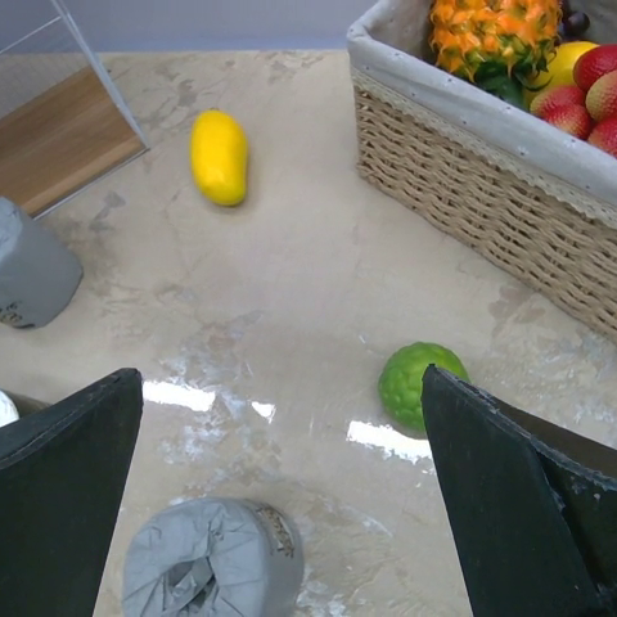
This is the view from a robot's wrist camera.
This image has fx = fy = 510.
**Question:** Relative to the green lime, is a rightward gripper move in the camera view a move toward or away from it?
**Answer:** toward

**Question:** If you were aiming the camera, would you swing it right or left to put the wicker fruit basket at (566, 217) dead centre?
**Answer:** right

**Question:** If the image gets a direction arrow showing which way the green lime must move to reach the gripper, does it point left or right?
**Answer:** left

